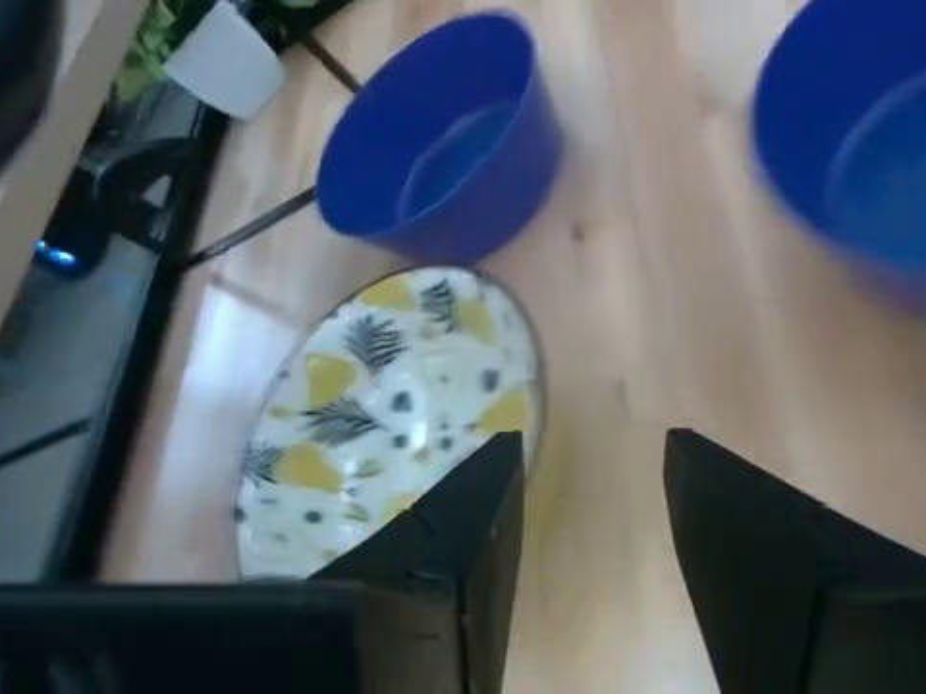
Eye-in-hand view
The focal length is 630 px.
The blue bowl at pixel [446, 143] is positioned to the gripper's left.
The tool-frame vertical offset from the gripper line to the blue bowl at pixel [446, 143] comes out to 47 mm up.
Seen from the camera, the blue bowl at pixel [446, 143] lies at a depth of 322 mm.
